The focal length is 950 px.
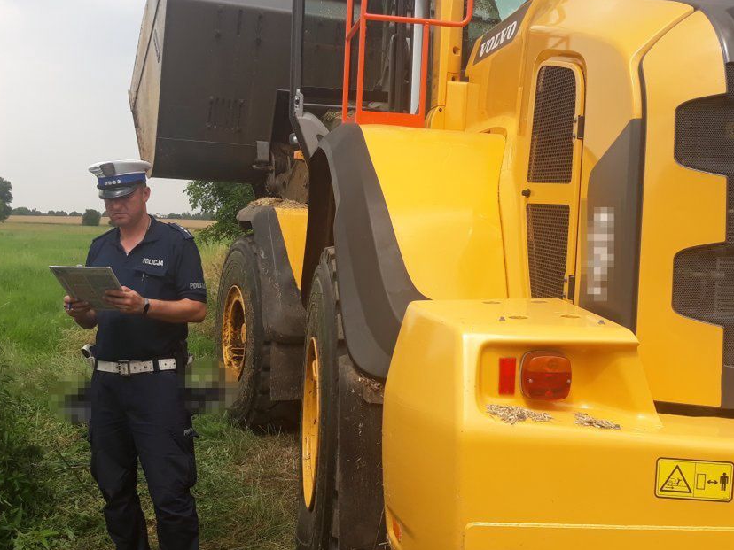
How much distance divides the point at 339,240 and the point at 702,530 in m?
1.73

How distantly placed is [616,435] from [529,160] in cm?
129

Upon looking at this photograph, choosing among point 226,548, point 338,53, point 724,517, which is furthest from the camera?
point 338,53

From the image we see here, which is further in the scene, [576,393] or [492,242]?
[492,242]

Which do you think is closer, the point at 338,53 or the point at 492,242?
the point at 492,242

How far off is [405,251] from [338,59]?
381 cm

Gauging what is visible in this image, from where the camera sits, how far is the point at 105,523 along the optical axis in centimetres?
422

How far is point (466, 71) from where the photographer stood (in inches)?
173

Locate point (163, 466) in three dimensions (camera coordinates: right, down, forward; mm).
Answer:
(-767, 722, 3594)

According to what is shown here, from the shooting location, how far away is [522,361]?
2.47 meters

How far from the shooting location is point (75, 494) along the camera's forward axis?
186 inches

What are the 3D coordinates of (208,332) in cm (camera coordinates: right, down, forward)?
(-146, 53, 878)

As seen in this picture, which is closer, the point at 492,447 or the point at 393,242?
the point at 492,447

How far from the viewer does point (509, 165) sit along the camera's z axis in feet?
11.5

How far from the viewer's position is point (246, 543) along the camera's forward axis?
14.0 feet

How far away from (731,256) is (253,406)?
3.40 metres

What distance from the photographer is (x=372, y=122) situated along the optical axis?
15.0ft

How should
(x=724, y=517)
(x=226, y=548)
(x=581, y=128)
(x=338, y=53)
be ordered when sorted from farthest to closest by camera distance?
(x=338, y=53) → (x=226, y=548) → (x=581, y=128) → (x=724, y=517)

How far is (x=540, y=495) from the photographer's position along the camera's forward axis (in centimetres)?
233

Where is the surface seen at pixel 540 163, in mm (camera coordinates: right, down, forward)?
(604, -389, 3292)

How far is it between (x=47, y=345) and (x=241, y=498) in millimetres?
5361

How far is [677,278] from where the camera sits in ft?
8.90

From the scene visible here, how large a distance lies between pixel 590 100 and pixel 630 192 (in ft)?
1.25
